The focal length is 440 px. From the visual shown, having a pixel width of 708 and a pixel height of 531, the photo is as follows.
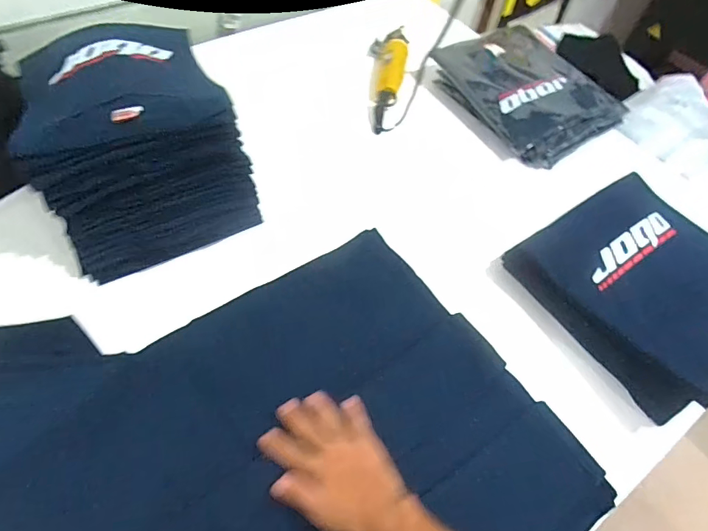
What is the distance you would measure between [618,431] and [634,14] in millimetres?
2327

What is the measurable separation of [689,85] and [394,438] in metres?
1.082

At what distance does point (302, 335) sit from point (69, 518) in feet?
1.168

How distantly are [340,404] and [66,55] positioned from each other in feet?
2.259

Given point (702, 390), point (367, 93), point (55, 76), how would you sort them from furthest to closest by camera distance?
point (367, 93), point (55, 76), point (702, 390)

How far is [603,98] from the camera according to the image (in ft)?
3.215

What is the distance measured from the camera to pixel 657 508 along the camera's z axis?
4.785 ft

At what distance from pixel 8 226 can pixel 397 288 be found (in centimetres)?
65.1

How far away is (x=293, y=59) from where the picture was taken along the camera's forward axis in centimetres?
112.9

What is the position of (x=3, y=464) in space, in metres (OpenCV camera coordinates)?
(-0.429, 0.244, 0.539)

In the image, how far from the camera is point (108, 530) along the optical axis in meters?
0.512

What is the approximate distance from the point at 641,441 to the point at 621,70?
3.571 ft

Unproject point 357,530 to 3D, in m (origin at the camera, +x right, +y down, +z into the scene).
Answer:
(0.004, 0.291, 0.484)

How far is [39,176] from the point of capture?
1.912 ft

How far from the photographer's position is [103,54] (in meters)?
0.682

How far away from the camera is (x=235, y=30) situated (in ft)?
4.116

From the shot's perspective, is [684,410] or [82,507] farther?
[684,410]

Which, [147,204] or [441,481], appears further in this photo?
[147,204]

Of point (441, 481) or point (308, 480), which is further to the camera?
point (441, 481)

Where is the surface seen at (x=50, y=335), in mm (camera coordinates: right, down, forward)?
(-437, 100, 633)

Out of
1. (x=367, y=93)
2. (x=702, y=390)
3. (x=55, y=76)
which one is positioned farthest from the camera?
(x=367, y=93)

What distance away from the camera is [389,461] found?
1.766 feet

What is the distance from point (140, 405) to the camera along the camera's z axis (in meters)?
0.593
